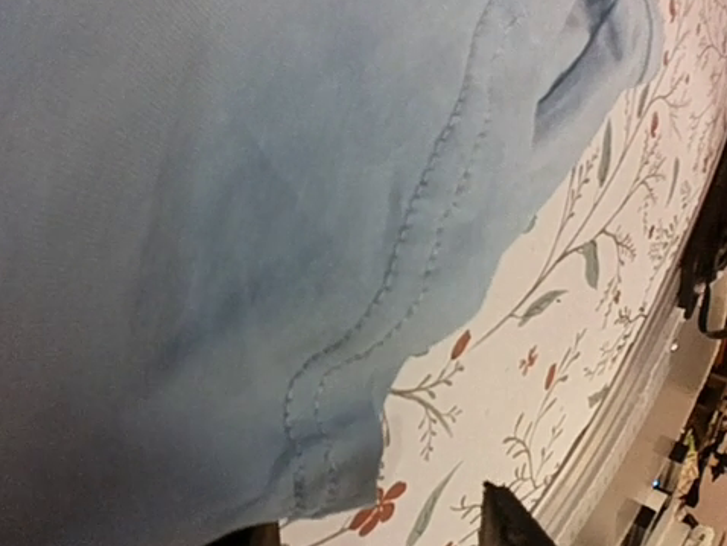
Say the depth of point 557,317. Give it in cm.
Relative to the camera, point 557,317 sits at a depth of 16.8 cm.
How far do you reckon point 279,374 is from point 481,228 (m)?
The 3D distance between point 279,374 and point 481,228 comes to 0.047 m.
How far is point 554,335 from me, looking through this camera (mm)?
The range from the camera to point 554,335 is 171 mm.
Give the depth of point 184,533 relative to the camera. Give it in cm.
From where the picture was taken, point 184,533 is about 7.2 cm away.
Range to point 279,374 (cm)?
The camera is separated from point 279,374 by 7.7 cm.
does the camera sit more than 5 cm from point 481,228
Yep
